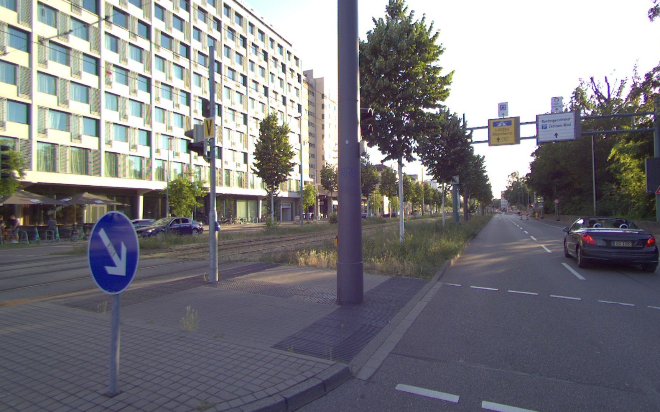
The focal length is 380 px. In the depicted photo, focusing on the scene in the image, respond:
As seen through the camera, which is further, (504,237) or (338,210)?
(504,237)

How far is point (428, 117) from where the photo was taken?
37.6ft

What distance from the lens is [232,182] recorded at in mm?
54344

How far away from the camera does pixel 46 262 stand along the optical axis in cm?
1062

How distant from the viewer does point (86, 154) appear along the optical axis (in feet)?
115

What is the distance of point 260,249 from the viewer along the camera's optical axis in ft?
43.3

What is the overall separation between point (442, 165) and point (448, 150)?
1.08 metres

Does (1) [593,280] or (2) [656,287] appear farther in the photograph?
(1) [593,280]

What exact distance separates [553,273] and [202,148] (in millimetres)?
8562

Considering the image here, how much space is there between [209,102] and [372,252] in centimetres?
649

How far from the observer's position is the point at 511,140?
78.1 ft

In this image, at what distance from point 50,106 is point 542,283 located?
127 ft

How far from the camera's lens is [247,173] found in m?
57.0

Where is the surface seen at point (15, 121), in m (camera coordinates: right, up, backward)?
(-24.71, 6.39, -29.88)

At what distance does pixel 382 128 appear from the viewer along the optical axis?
438 inches

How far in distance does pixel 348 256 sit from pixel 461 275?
3975mm

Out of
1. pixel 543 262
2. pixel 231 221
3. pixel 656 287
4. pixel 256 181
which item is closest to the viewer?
pixel 656 287

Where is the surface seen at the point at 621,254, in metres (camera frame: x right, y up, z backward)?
(7.22, -1.14, -9.28)

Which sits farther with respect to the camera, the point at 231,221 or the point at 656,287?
the point at 231,221

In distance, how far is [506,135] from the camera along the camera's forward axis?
23926mm

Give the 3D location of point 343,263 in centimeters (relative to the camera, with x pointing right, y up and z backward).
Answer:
(22, -87, -594)

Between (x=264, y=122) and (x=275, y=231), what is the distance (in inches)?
294

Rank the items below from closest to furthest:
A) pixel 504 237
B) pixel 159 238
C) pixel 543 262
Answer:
1. pixel 543 262
2. pixel 159 238
3. pixel 504 237
